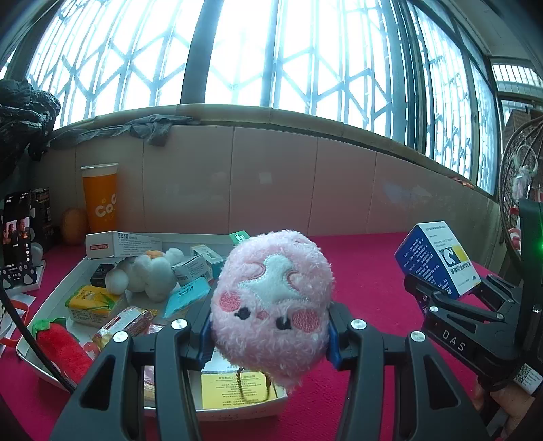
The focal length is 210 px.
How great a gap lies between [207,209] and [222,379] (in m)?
0.367

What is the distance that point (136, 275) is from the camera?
21.6 cm

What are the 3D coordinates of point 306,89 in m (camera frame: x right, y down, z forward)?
(0.140, -0.513, 0.643)

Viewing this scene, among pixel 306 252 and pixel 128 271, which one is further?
pixel 128 271

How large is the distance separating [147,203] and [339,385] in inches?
18.51

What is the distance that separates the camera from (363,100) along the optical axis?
0.704 metres

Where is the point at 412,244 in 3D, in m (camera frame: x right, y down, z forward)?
(0.141, 0.016, 0.169)

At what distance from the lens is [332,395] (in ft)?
0.464

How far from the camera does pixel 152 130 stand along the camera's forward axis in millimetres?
353

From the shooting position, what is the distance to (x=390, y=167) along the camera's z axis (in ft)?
1.832

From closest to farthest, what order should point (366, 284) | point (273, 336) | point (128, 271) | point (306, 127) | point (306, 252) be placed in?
point (273, 336) < point (306, 252) < point (128, 271) < point (366, 284) < point (306, 127)

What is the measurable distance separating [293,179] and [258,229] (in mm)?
143

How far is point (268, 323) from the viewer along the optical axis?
7.7cm

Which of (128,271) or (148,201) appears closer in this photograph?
(128,271)

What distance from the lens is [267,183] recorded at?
46.9 centimetres

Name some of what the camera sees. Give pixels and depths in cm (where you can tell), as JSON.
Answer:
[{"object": "pink plush toy", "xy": [272, 305], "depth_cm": 8.1}, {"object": "white tray", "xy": [51, 305]}, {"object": "red cloth", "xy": [367, 271], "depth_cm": 37.8}]

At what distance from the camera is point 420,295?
0.475ft

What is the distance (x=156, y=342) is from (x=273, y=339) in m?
0.046
